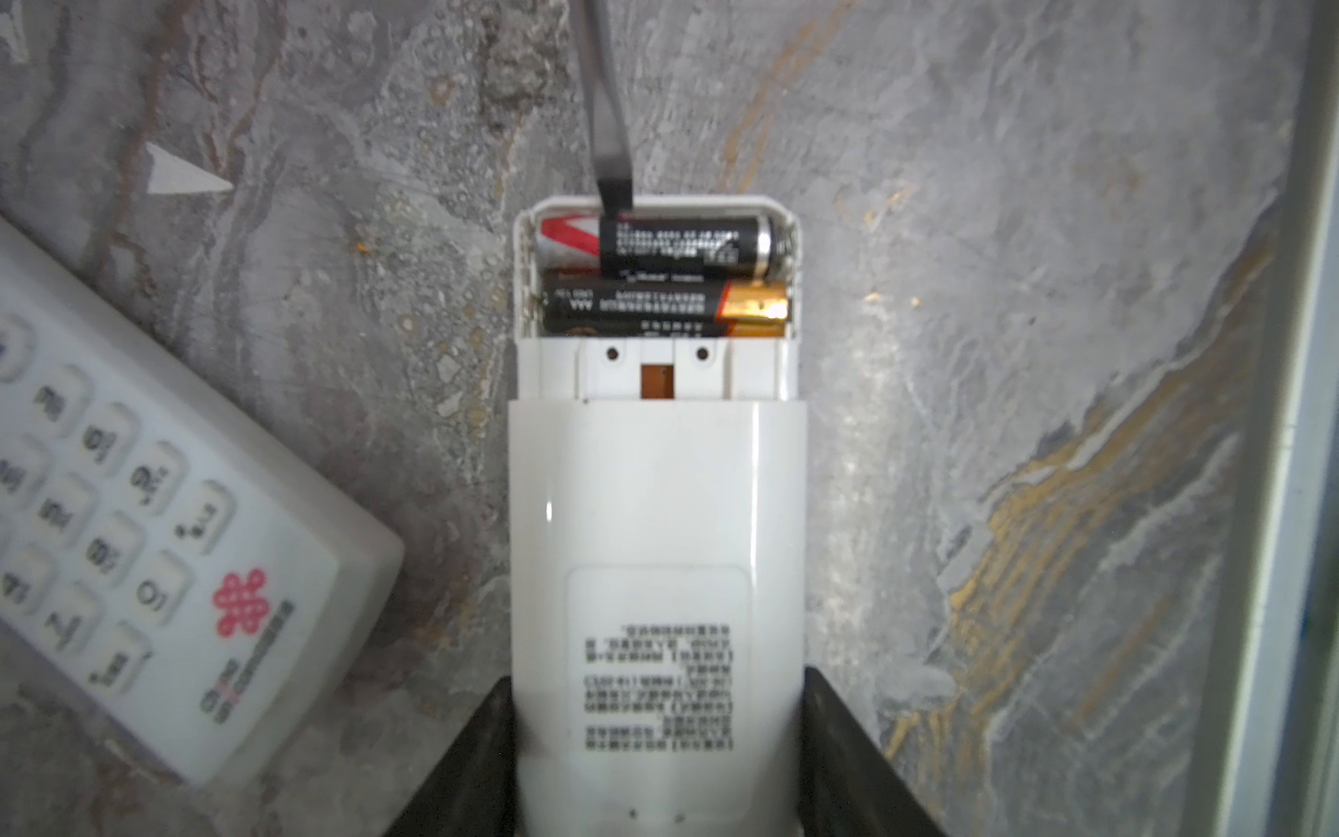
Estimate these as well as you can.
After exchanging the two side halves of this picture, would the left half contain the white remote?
no

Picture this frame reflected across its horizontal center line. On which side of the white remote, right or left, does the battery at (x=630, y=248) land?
right

